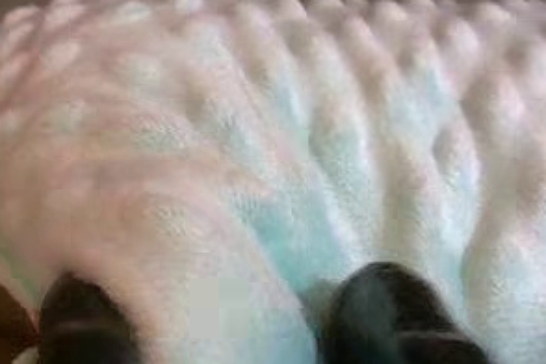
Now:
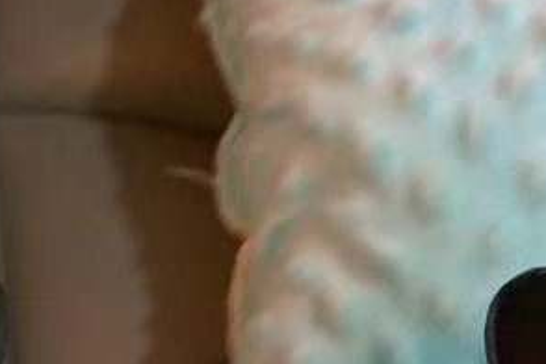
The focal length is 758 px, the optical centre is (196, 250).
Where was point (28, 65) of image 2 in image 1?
out of view
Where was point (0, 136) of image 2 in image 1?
out of view
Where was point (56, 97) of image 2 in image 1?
out of view
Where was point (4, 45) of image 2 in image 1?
out of view
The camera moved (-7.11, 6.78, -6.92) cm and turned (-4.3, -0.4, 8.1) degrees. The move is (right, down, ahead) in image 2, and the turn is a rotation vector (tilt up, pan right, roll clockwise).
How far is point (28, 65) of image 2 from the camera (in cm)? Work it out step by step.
Match in image 1: out of view, so can't triangulate
Estimated depth ≈ 33.6 cm
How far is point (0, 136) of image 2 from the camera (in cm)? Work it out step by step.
Match in image 1: out of view, so can't triangulate
Estimated depth ≈ 32.7 cm
